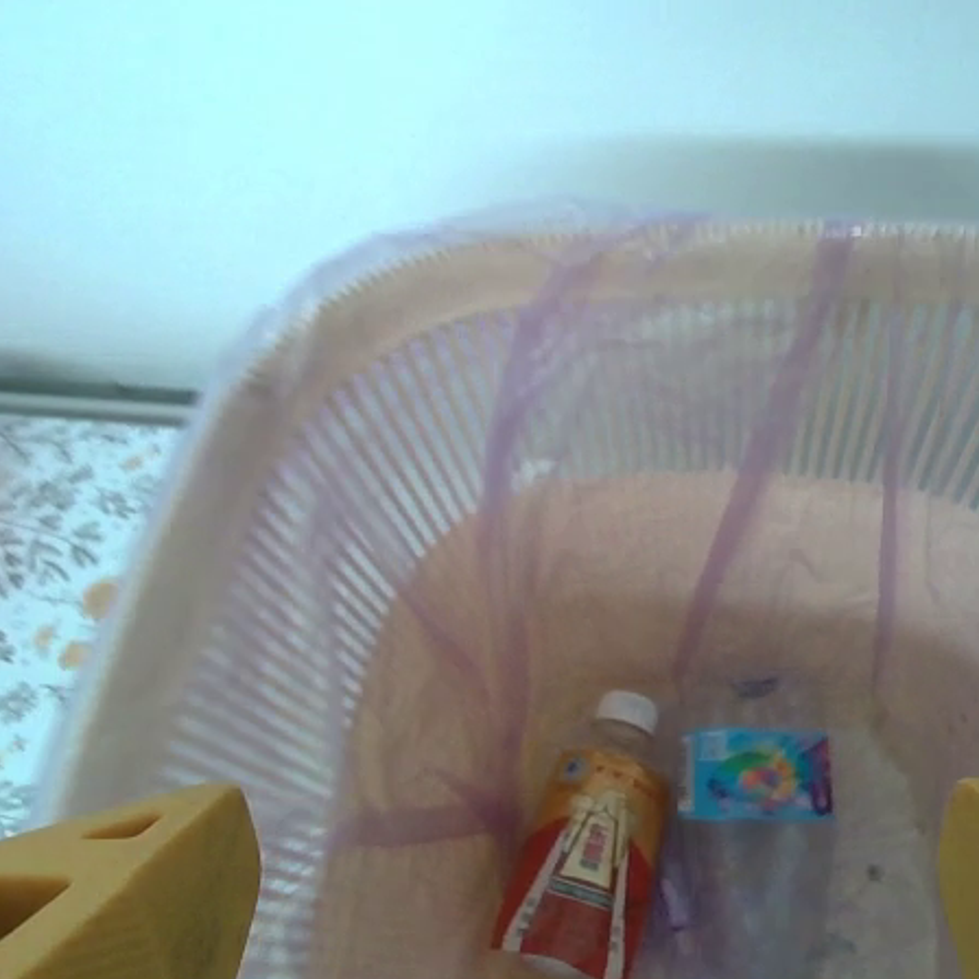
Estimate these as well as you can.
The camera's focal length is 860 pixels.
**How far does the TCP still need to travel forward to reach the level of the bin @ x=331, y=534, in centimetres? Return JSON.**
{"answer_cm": 13.8}

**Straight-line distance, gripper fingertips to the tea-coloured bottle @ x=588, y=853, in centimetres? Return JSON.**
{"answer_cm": 29.0}

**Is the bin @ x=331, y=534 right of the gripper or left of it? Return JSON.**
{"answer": "left"}

